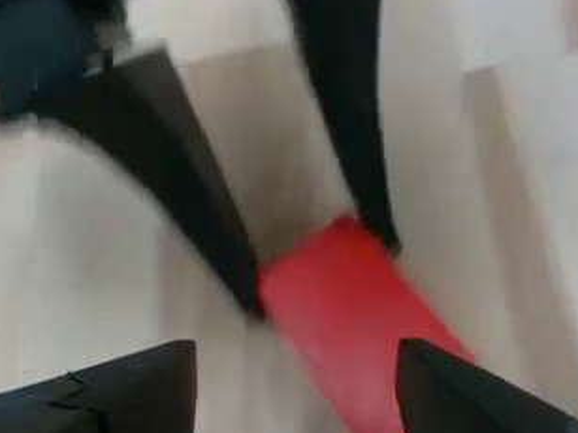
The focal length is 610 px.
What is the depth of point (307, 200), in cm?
17.4
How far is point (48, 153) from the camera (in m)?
0.211
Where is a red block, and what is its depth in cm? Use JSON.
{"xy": [349, 309], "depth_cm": 14.3}
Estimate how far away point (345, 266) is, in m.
0.148
